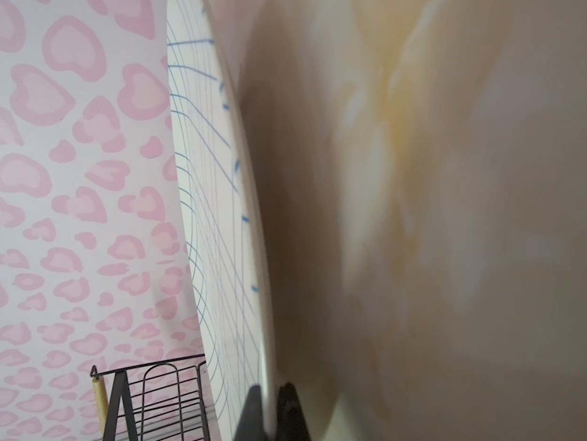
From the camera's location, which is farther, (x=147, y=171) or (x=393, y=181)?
(x=147, y=171)

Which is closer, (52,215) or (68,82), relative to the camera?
(68,82)

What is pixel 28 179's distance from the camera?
44.4cm

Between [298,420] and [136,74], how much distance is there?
0.478 metres

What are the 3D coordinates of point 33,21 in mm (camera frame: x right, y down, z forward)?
(-313, -224, 356)

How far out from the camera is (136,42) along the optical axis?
0.407 metres

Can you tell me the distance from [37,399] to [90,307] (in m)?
0.309

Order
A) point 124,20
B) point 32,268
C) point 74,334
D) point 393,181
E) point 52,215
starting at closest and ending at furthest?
point 393,181, point 124,20, point 52,215, point 32,268, point 74,334

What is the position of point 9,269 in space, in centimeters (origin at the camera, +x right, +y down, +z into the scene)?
(-49.4, 8.0, 50.6)

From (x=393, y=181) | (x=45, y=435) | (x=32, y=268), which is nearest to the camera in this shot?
(x=393, y=181)

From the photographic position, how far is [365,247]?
0.242 ft

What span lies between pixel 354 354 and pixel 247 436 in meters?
0.033

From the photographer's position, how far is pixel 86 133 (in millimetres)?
441

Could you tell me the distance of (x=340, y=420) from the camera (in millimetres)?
97

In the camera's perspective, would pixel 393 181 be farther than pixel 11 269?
No

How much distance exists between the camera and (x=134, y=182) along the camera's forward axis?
507 mm

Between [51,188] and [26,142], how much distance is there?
0.071 meters

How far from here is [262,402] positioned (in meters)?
0.075

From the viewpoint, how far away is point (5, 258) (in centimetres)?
49.4

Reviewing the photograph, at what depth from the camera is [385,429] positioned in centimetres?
7.6

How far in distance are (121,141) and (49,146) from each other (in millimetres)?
98

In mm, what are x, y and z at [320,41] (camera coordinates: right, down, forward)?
(6, -42, 80)

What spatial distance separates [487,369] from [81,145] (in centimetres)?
54.3
